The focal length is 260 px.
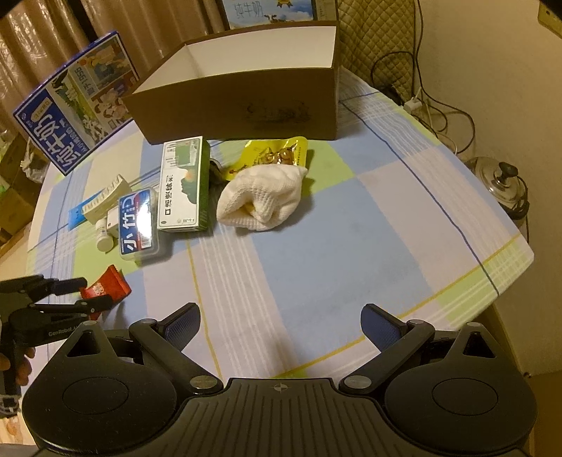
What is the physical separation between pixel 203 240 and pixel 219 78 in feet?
0.703

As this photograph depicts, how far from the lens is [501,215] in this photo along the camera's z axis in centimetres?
25.1

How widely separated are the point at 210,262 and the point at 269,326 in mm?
103

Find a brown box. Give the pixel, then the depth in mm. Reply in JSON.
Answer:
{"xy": [246, 95], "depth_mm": 313}

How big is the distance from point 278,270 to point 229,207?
83mm

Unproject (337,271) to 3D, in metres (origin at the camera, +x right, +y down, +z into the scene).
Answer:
(0.057, 0.028, 0.262)

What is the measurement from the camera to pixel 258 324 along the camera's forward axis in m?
0.249

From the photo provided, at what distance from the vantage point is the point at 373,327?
0.112 metres

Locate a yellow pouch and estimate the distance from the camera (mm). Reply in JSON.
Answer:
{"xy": [278, 155], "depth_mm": 329}

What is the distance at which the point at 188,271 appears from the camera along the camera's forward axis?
0.293 m

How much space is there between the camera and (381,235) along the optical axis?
273 mm

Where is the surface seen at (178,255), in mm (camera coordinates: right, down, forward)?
(-125, 15, 306)

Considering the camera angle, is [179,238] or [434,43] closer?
[179,238]

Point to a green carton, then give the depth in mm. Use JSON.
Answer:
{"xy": [184, 185], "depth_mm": 293}

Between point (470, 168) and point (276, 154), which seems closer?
point (276, 154)

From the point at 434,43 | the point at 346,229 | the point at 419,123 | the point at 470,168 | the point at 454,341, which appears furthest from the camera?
the point at 434,43

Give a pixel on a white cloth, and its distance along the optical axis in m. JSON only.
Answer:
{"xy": [263, 197], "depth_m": 0.263}

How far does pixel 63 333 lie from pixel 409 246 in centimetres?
36.3

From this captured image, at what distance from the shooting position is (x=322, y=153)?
1.146ft

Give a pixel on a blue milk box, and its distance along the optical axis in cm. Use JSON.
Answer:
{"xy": [74, 116], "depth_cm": 39.1}

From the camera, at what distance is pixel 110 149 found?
46.7 centimetres

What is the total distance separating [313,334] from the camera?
0.771 ft
